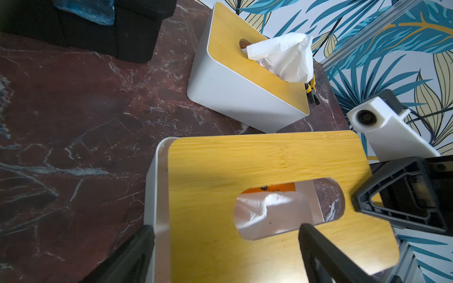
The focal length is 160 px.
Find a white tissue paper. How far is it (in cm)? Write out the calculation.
Position in the image: (283, 54)
Edges: (248, 57), (312, 57)
Size in pixels = 312 - 248 = 64 px
Real size ~ 9.5 cm
Distance = focal length * real size / size in pixels = 160 * 9.5 / 64 = 23.8 cm
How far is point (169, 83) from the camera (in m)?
0.268
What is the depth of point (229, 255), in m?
0.113
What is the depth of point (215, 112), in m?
0.299
